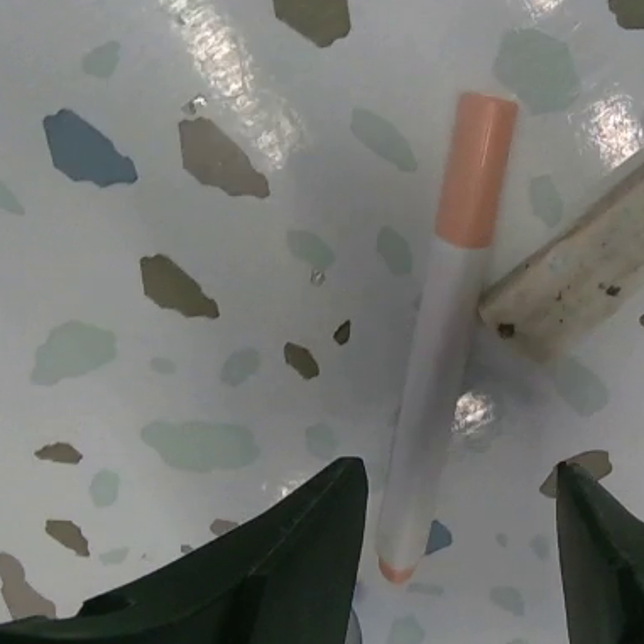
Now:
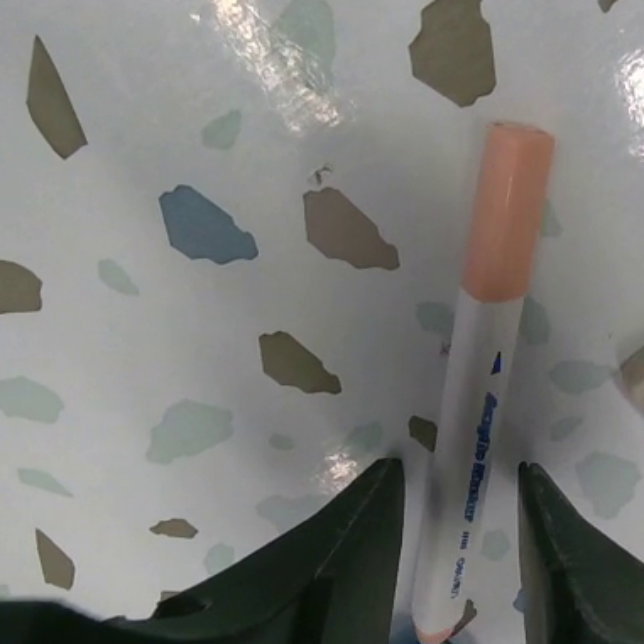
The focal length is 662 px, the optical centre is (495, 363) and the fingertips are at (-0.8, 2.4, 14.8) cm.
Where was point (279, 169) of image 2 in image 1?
[155, 98]
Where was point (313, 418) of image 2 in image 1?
[193, 342]
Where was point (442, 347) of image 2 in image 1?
[312, 275]
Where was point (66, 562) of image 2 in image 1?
out of view
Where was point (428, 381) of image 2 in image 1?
[302, 307]
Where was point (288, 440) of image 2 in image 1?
[169, 364]
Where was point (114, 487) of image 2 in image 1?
out of view
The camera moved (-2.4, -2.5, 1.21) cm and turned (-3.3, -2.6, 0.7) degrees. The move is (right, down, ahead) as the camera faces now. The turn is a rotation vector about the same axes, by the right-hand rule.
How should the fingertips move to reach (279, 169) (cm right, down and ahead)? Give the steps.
Match in image 1: (155, 98)
Lens distortion: small
With the camera's turn undone = (155, 98) rotated by (3.3, 2.6, -0.7) degrees = (181, 63)
Disparity in y = 63 - 169 = -106 px
Pixels from centre = 63 - 363 = -300 px
Depth = (focal length * move down - pixels from centre * move ahead) / disparity = (662 * (-2.5) - (-300) * 1.21) / (-106) = (-1655 - (-363)) / (-106) = -1292 / (-106) = 12.2 cm
Right of the camera = (x - centre x) * depth / focal length = (279 - 495) * 12.2 / 662 = -4.0 cm
Down from the camera = (y - centre y) * depth / focal length = (169 - 363) * 12.2 / 662 = -3.6 cm
Offset = (right, down, depth) - fingertips = (-4.0, -3.6, 12.2) - (-0.8, 2.4, 14.8) = (-3.2, -6.0, -2.6) cm
Between the fingers? no
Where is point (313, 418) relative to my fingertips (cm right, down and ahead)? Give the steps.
Match in image 1: (193, 342)
Lens distortion: small
With the camera's turn undone = (193, 342) rotated by (3.3, 2.6, -0.7) degrees = (227, 308)
Disparity in y = 308 - 418 = -110 px
Pixels from centre = 308 - 363 = -55 px
Depth = (focal length * move down - pixels from centre * move ahead) / disparity = (662 * (-2.5) - (-55) * 1.21) / (-110) = (-1655 - (-66.55)) / (-110) = -1588.45 / (-110) = 14.4 cm
Right of the camera = (x - centre x) * depth / focal length = (313 - 495) * 14.4 / 662 = -4.0 cm
Down from the camera = (y - centre y) * depth / focal length = (418 - 363) * 14.4 / 662 = 1.2 cm
Offset = (right, down, depth) - fingertips = (-4.0, 1.2, 14.4) - (-0.8, 2.4, 14.8) = (-3.2, -1.2, -0.4) cm
Between the fingers? maybe
